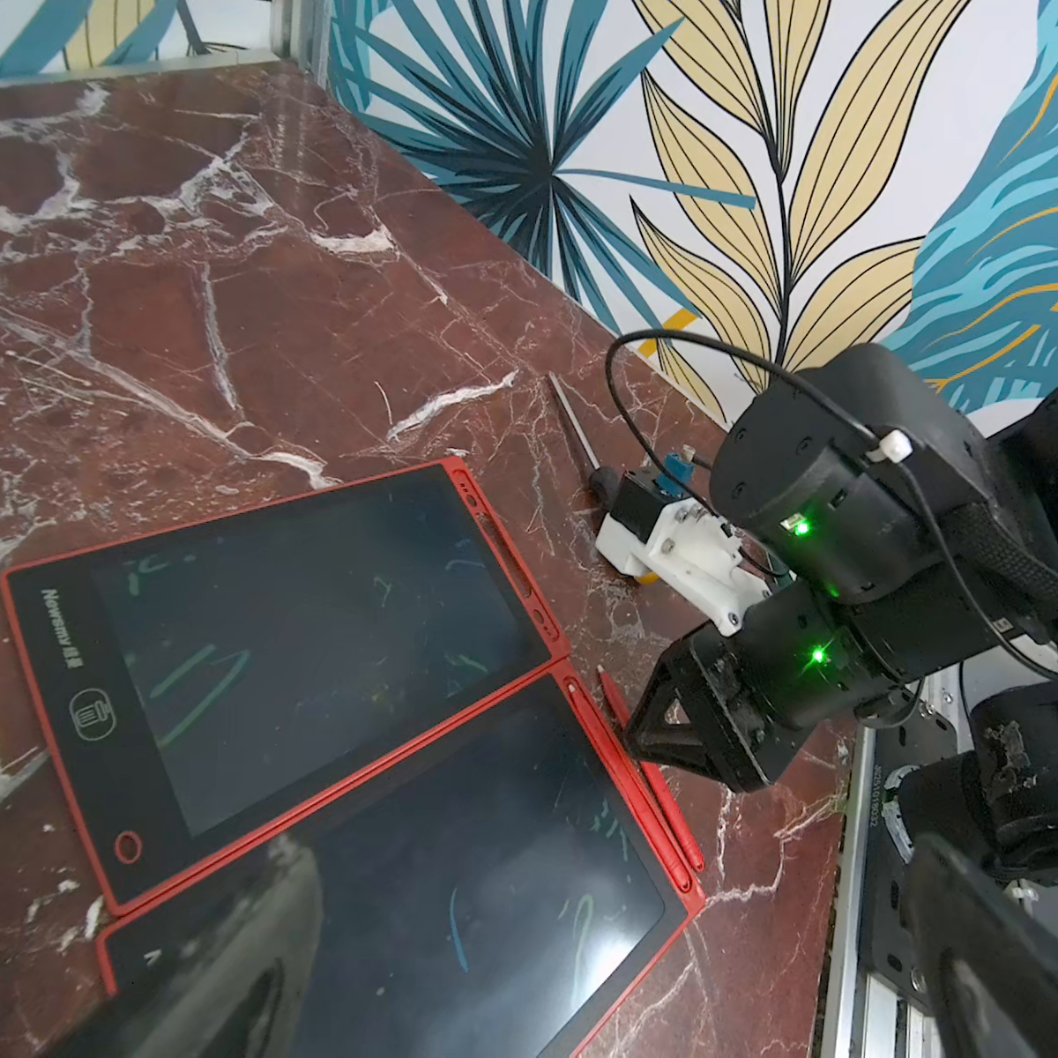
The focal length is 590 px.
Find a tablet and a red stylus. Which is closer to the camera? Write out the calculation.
Tablet: at (251, 651), depth ≈ 27.9 cm
Red stylus: at (609, 689), depth ≈ 36.2 cm
Comparison: 27.9 < 36.2
Closer: tablet
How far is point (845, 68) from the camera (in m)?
0.44
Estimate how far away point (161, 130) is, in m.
0.42
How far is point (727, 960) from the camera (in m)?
0.31
